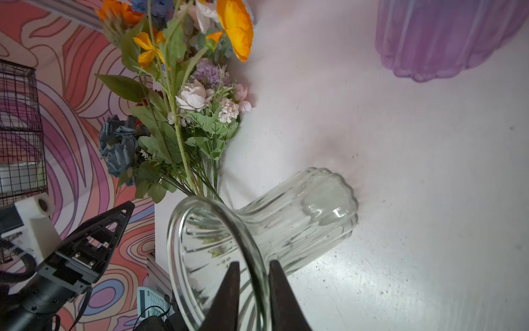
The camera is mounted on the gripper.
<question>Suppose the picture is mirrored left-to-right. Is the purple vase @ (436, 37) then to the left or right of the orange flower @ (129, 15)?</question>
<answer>left</answer>
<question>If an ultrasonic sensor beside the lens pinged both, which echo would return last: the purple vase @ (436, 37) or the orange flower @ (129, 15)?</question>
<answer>the orange flower</answer>
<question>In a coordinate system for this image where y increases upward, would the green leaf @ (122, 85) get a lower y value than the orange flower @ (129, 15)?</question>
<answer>yes</answer>
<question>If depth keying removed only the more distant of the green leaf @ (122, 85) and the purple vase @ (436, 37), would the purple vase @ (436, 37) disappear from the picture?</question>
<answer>no</answer>
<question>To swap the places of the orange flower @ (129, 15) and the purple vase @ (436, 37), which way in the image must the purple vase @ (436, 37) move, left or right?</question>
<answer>left</answer>
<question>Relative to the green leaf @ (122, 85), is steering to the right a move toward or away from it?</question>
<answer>away from</answer>
